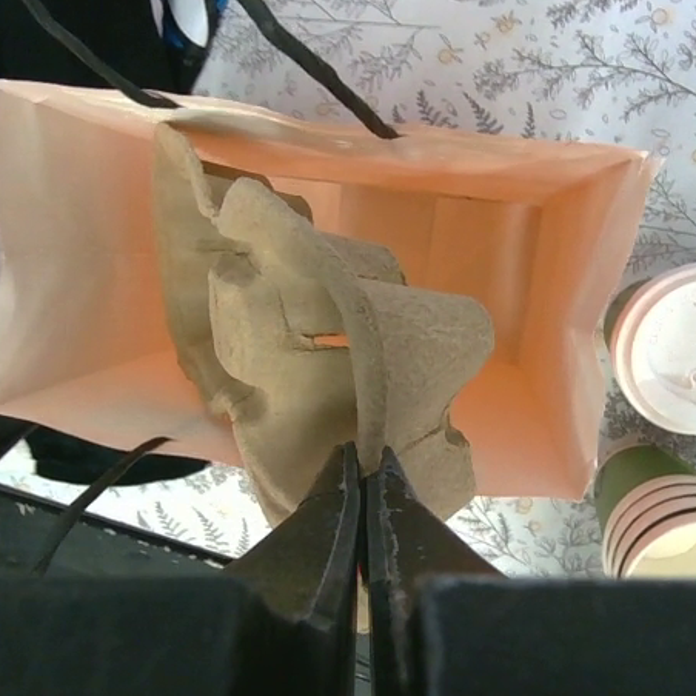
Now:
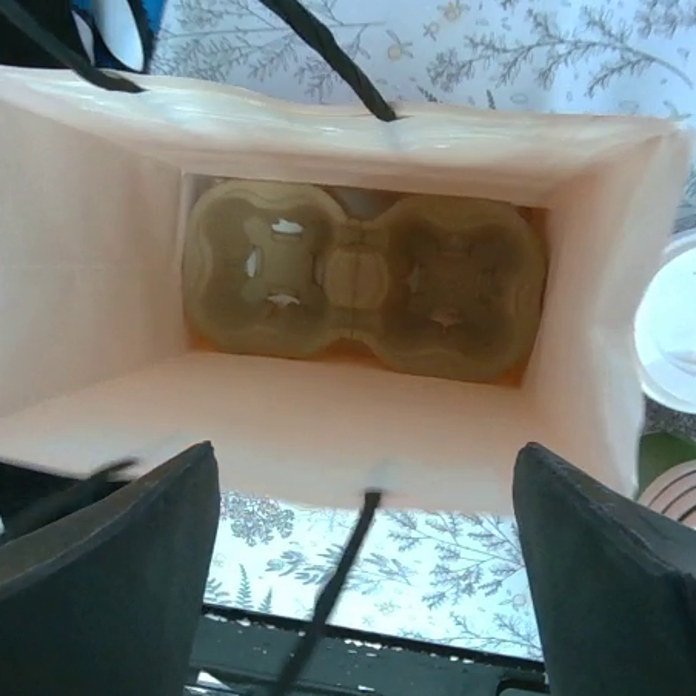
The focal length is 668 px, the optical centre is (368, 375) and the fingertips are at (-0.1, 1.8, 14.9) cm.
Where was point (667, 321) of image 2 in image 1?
[663, 345]
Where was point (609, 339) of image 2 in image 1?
[580, 339]
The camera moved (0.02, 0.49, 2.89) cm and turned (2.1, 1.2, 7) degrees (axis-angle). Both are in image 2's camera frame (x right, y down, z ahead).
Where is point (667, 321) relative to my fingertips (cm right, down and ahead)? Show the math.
In image 1: (663, 345)
Lens distortion: small
Corrected for the turn = (663, 345) rotated by (-2.1, -1.2, -7) degrees = (642, 335)
Disparity in x = 642 - 667 = -25 px
Pixels from centre = 642 - 368 = 274 px
Depth = (focal length * move right - pixels from centre * move ahead) / disparity = (668 * 0.02 - 274 * 2.89) / (-25) = (13.36 - 791.86) / (-25) = -778.5 / (-25) = 31.1 cm
Right of the camera ~ 14.1 cm
Down from the camera ~ -2.6 cm
Offset = (right, down, depth) - fingertips = (14.1, -2.6, 31.1) - (-0.1, 1.8, 14.9) = (14.2, -4.4, 16.2) cm
Between the fingers? no
